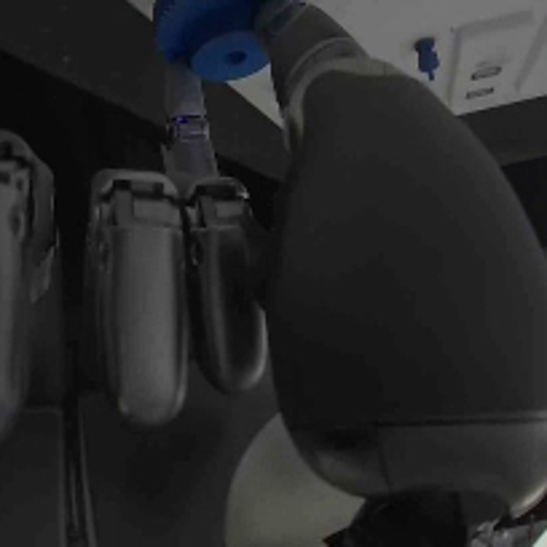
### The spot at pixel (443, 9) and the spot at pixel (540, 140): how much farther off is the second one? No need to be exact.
Behind the spot at pixel (443, 9), at a greater camera distance, sits the spot at pixel (540, 140), by 318mm.

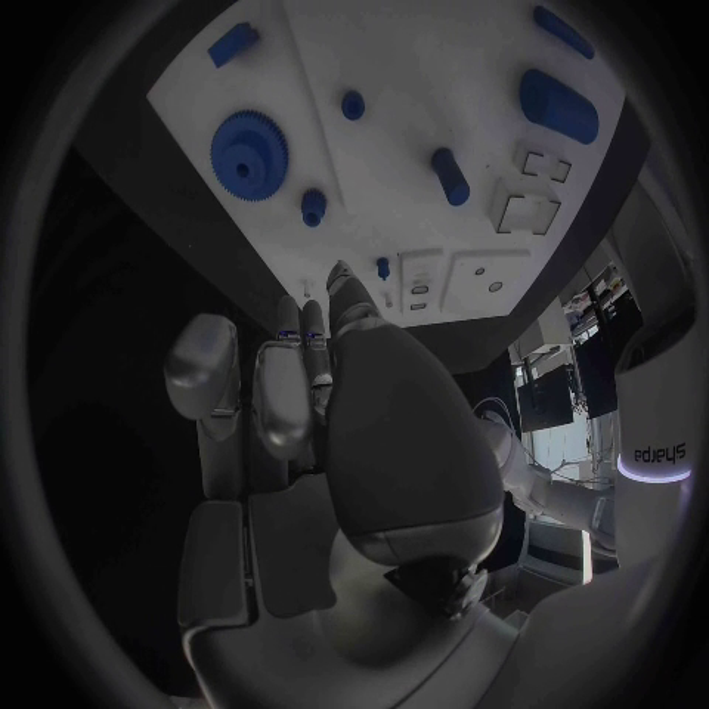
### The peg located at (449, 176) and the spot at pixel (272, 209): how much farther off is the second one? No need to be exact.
Behind the peg located at (449, 176), at a greater camera distance, sits the spot at pixel (272, 209), by 61mm.

